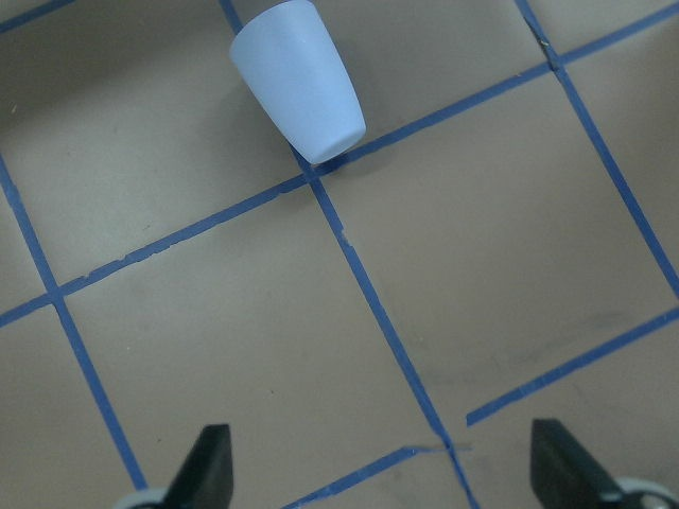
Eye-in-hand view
the cup at (x=283, y=53) horizontal side vs hand = Left
the cup at (x=283, y=53) camera range = 36 centimeters
Up/down to aim the gripper at the cup at (x=283, y=53) (camera frame) = Up
